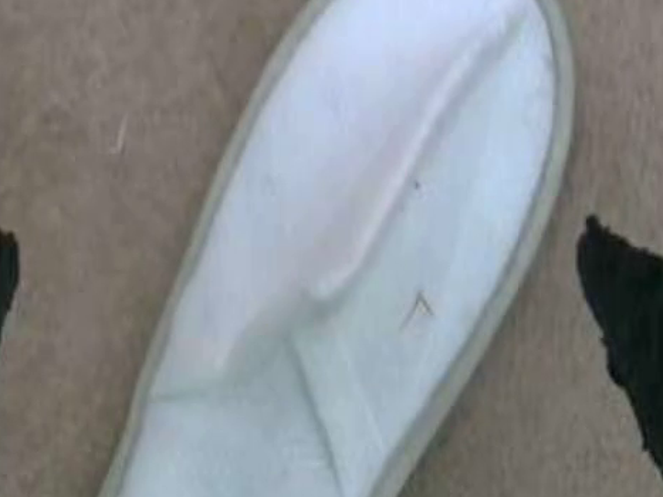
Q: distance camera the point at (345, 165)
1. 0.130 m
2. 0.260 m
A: 2. 0.260 m
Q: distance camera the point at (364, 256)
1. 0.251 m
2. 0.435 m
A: 1. 0.251 m
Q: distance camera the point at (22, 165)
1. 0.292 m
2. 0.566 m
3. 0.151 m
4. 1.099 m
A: 1. 0.292 m
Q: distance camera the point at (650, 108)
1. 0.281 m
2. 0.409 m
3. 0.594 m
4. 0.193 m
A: 1. 0.281 m
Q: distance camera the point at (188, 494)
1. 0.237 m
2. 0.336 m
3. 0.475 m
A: 1. 0.237 m
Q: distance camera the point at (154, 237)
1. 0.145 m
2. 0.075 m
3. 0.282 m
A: 3. 0.282 m
